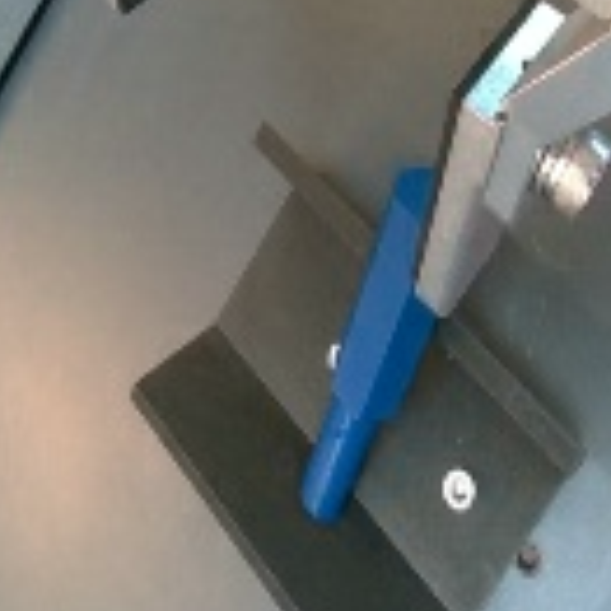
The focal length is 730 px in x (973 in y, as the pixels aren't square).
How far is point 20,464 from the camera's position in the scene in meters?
0.312

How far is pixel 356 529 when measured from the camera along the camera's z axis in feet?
0.820

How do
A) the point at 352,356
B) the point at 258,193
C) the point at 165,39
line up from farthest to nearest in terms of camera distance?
the point at 165,39 > the point at 258,193 > the point at 352,356

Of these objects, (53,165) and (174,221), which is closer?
(174,221)

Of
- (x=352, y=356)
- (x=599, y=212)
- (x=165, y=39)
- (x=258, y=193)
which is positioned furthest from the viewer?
(x=165, y=39)

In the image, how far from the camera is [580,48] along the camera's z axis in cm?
8.8

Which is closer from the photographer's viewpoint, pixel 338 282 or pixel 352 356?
pixel 352 356

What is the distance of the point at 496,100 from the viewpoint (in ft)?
0.334

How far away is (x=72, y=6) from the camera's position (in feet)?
1.072

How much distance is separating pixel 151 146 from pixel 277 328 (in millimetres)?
86

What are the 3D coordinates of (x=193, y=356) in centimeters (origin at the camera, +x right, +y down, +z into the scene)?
(-4.2, 1.4, 26.8)

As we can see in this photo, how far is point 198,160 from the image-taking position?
0.976 ft

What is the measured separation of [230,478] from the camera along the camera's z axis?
245mm

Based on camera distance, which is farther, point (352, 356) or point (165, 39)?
point (165, 39)

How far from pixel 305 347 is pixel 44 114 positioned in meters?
0.155

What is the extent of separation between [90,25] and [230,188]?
0.316 ft

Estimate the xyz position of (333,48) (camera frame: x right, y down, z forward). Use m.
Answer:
(0.011, -0.075, 0.283)

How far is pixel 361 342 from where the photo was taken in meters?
0.203

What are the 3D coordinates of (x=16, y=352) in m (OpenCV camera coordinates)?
(-0.130, 0.016, 0.318)

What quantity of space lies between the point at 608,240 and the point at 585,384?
0.119ft

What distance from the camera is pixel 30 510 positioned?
1.011 feet

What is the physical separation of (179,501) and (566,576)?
0.140 m
